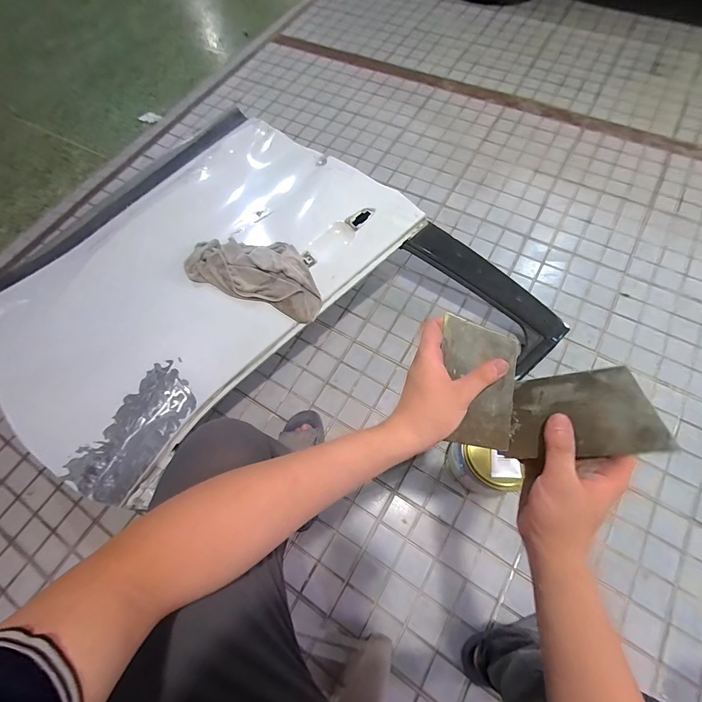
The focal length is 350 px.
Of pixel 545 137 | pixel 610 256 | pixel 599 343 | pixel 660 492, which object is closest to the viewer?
pixel 660 492

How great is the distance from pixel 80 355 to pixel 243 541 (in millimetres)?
1126

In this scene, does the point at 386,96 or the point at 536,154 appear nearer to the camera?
the point at 536,154

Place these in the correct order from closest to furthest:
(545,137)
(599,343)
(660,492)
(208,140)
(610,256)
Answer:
1. (660,492)
2. (599,343)
3. (610,256)
4. (208,140)
5. (545,137)

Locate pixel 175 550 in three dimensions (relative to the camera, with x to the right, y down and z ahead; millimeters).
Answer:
(-140, 159, 278)

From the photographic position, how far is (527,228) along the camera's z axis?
121.6 centimetres

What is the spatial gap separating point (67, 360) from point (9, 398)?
0.18 metres

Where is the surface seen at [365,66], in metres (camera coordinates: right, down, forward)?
(0.073, -1.421, 1.736)

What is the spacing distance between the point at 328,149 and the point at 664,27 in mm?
1772

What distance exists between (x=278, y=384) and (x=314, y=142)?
42.23 inches

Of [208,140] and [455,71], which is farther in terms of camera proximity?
[455,71]

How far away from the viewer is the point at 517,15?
1.91 metres

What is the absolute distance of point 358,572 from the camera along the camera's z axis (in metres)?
0.82

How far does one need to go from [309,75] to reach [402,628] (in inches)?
88.58

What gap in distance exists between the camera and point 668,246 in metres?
1.15

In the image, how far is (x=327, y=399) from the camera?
1.01m

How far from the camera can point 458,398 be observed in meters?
0.34

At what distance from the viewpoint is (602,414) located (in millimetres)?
310

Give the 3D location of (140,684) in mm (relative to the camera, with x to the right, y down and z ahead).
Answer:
(-205, 324, 337)

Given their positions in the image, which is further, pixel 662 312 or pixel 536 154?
pixel 536 154

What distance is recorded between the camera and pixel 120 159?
152.8 cm

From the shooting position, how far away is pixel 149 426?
0.88 metres

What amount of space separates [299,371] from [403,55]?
1762 mm
